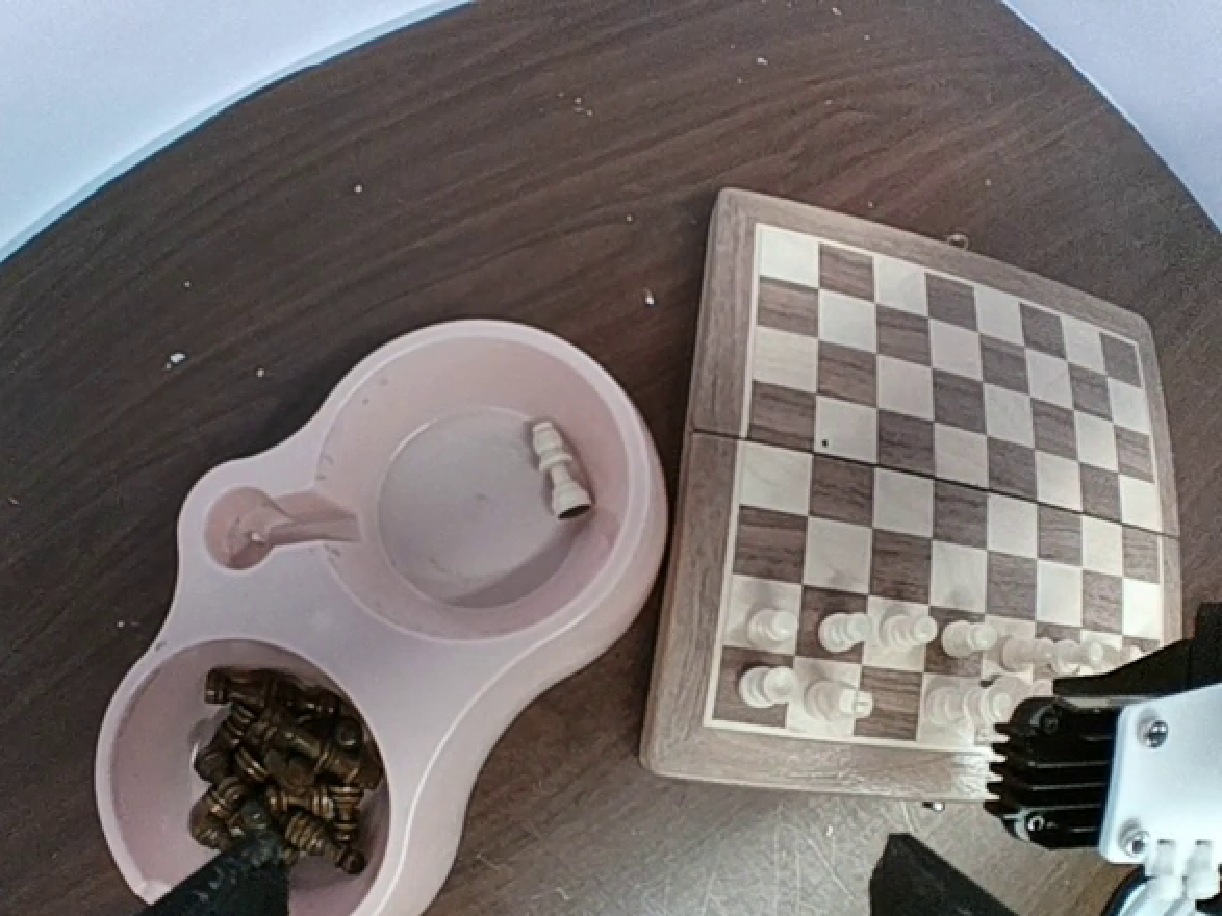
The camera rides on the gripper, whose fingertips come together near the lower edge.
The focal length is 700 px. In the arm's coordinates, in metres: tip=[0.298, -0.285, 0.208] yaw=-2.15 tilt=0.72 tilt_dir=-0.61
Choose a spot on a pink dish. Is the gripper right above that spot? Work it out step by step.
Pink dish: pixel (515, 688)
Where the gripper would land: (569, 784)
Error right in the picture: about -0.020 m
Error up in the picture: about 0.038 m
Picture right, in the arm's axes = (cos(yaw), sin(yaw)) = (cos(-2.15), sin(-2.15)) = (-0.547, -0.837)
Picture up, in the arm's axes = (-sin(yaw), cos(yaw)) = (0.837, -0.547)
Move = error right * picture right + error up * picture up = -0.020 * (-0.547, -0.837) + 0.038 * (0.837, -0.547) = (0.043, -0.004) m
Target = tip + move = (0.298, -0.285) + (0.043, -0.004) = (0.341, -0.289) m
Length of the move = sqrt(0.043^2 + (-0.004)^2) = 0.043 m
Lined up (within 0.02 m)? 0.043 >= 0.02, so no
